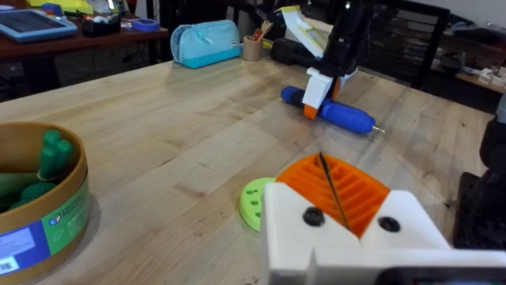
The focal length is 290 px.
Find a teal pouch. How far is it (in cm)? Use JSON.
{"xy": [210, 43], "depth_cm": 71.7}
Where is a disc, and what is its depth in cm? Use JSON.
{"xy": [254, 201], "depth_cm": 35.3}
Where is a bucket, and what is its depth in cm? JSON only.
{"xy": [54, 222], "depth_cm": 24.7}
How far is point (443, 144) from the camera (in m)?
0.565
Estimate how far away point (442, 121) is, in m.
0.646
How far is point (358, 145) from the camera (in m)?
0.521
